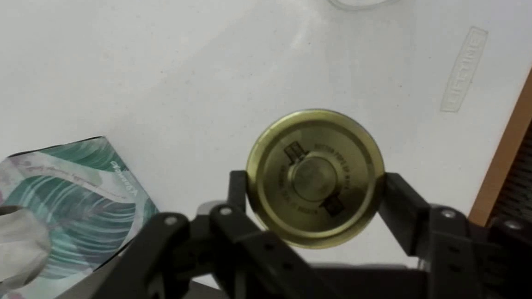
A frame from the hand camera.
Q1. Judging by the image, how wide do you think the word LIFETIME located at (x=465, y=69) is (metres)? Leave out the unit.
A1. 0.021

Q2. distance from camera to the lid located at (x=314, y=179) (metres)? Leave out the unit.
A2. 0.162

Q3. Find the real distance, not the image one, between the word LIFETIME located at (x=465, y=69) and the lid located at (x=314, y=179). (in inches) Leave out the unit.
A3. 9.3

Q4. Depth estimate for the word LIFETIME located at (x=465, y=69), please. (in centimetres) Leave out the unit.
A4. 30.9

